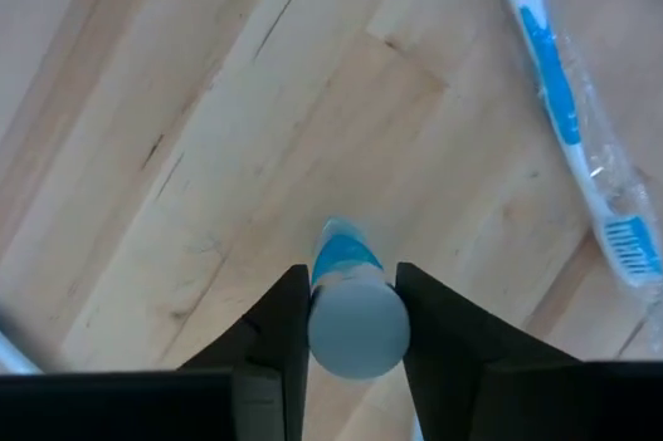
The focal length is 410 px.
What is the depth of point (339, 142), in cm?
18.3
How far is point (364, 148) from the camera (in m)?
0.183
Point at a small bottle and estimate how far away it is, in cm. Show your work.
Pixel: (360, 315)
Endpoints: (312, 298), (399, 298)
Span in pixels = 399 - 312 = 87 px
Actual span ≈ 1.9 cm
Depth = focal length × actual span / span in pixels = 410 × 1.9 / 87 = 9.0 cm
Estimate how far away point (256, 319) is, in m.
0.073
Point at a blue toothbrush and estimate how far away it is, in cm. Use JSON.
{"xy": [625, 236], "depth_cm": 17.4}
